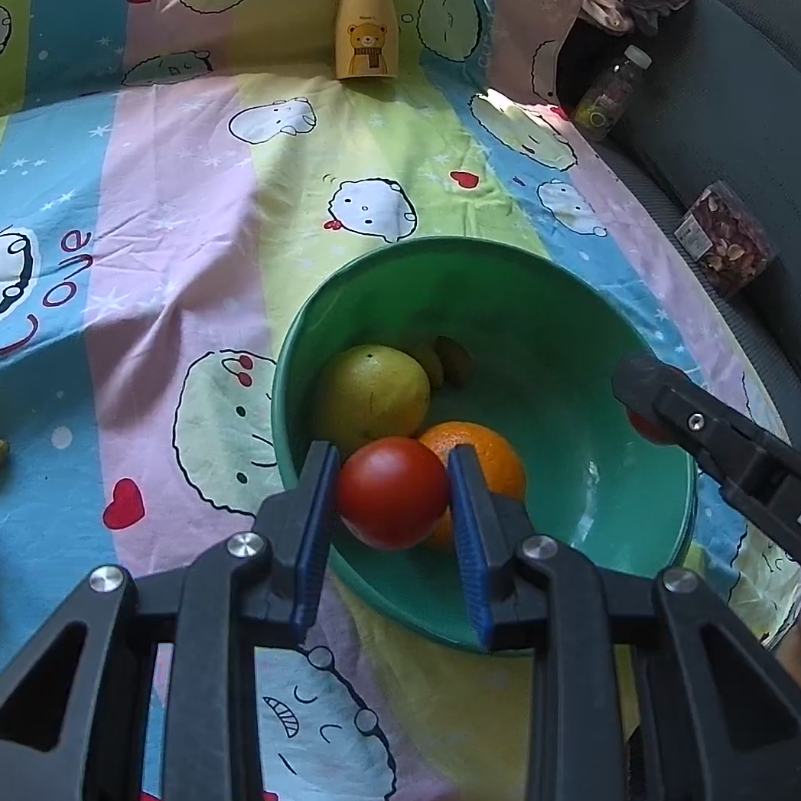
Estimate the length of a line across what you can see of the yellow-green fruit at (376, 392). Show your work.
Actual size ≈ 5.7 cm
Edge pixels: (312, 414), (427, 375)
Size in the image = √((427 - 312)² + (414 - 375)²) = 121 px
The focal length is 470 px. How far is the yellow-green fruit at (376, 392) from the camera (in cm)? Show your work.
Distance = focal length · actual size / size in the image = 470 · 5.7 / 121 = 22.1 cm
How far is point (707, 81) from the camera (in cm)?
51.1
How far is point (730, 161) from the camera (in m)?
0.50
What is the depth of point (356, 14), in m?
0.40
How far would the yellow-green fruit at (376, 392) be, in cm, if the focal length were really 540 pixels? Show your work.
Distance = focal length · actual size / size in the image = 540 · 5.7 / 121 = 25.4 cm
